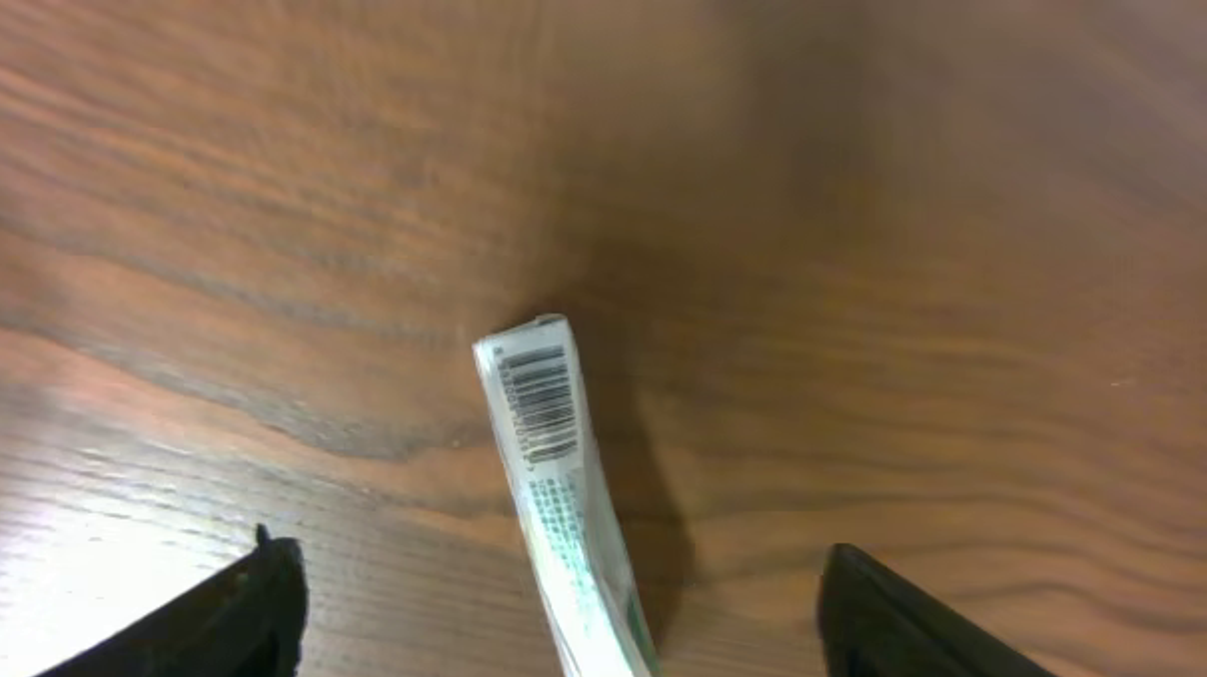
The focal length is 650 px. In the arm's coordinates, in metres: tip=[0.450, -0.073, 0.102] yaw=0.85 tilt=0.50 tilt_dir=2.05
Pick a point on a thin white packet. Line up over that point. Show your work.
Thin white packet: at (524, 358)
Where the gripper would land: (493, 481)
Error right in the picture ~ 0.002 m
Error up in the picture ~ 0.037 m
Picture right, in the arm's axes = (cos(yaw), sin(yaw)) = (cos(0.85), sin(0.85)) = (0.660, 0.751)
Picture up, in the arm's axes = (-sin(yaw), cos(yaw)) = (-0.751, 0.660)
Move = error right * picture right + error up * picture up = 0.002 * (0.660, 0.751) + 0.037 * (-0.751, 0.660) = (-0.026, 0.026) m
New position = tip + move = (0.450, -0.073) + (-0.026, 0.026) = (0.424, -0.047) m
Distance to move = sqrt((-0.026)**2 + 0.026**2) = 0.037 m
Lined up before moving (within 0.02 m)? 0.037 >= 0.02, so no
